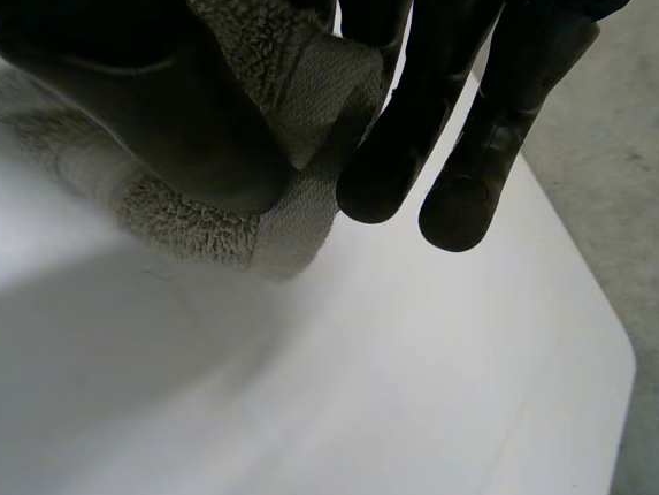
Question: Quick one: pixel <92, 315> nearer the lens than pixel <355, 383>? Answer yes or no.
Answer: Yes.

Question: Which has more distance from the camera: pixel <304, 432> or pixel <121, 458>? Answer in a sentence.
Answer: In terms of distance to the camera, between pixel <121, 458> and pixel <304, 432> the larger belongs to pixel <304, 432>.

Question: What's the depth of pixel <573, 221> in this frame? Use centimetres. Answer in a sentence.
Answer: The estimated depth of pixel <573, 221> from the camera is 61.3 cm.

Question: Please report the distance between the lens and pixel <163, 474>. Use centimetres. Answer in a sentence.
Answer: From where the picture was taken, pixel <163, 474> is about 18.2 cm away.

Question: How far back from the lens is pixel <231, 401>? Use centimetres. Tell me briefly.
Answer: The depth of pixel <231, 401> is 21.4 cm.

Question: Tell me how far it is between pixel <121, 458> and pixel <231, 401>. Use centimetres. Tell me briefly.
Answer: The Euclidean distance from pixel <121, 458> to pixel <231, 401> measures 5.4 cm.

